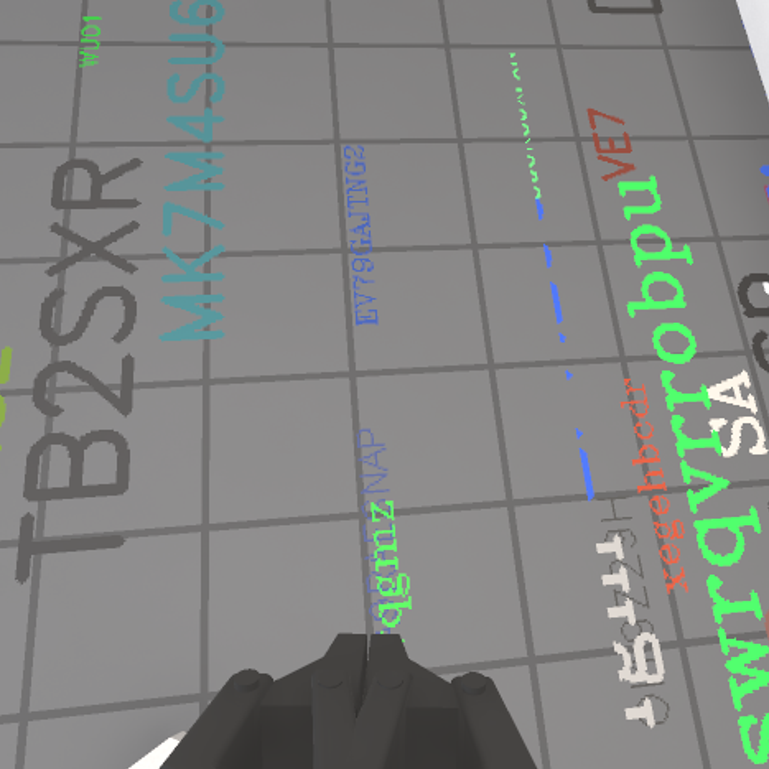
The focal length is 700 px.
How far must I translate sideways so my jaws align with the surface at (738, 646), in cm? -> 10 right
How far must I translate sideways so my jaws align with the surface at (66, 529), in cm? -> 9 left
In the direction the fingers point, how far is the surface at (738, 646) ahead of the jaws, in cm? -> 5
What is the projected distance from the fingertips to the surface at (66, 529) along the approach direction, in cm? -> 5
